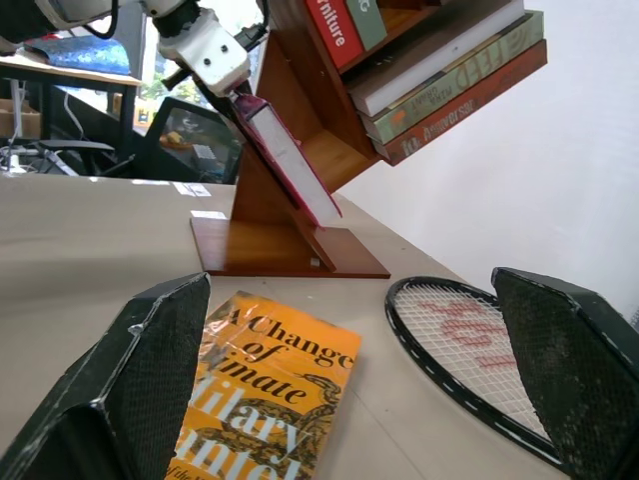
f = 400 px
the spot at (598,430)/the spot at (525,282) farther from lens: the spot at (525,282)
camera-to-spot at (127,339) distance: 7cm
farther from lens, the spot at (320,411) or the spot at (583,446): the spot at (320,411)
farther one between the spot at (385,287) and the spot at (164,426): the spot at (385,287)
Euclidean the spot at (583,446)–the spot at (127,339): 8cm
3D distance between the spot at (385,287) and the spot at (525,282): 50cm
